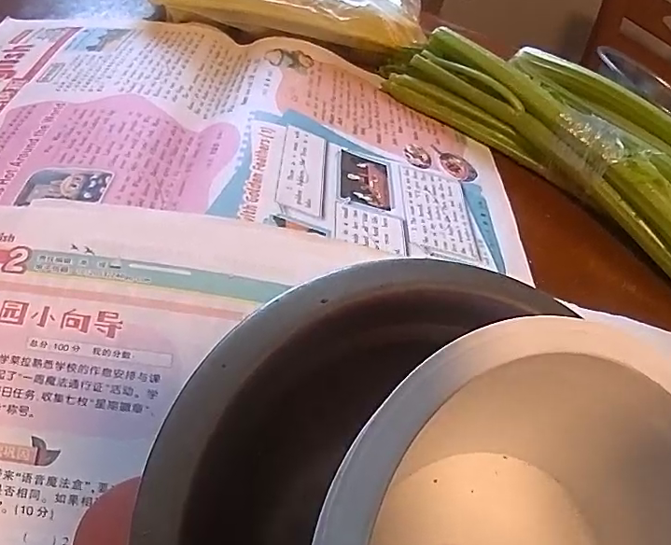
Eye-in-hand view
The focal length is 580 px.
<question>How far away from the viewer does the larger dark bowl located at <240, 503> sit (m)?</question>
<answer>0.101 metres</answer>
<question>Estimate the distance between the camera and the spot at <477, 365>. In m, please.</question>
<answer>0.099 metres</answer>
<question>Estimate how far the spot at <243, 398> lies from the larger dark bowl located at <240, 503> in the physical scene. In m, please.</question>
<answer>0.020 metres</answer>
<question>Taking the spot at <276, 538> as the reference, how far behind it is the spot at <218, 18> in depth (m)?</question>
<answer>0.283 metres</answer>
